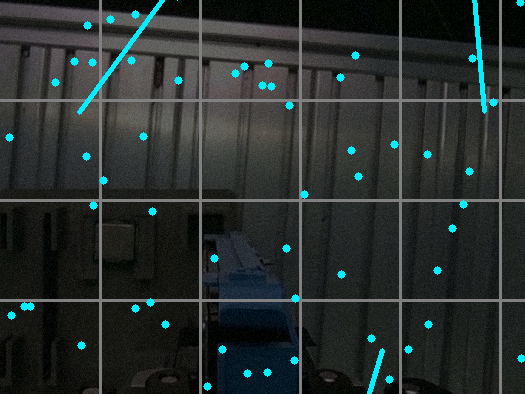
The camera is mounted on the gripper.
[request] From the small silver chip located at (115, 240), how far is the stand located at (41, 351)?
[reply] 0.107m
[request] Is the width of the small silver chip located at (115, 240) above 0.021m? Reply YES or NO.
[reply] YES
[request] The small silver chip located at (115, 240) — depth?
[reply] 0.377m
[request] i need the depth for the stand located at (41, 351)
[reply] 0.367m
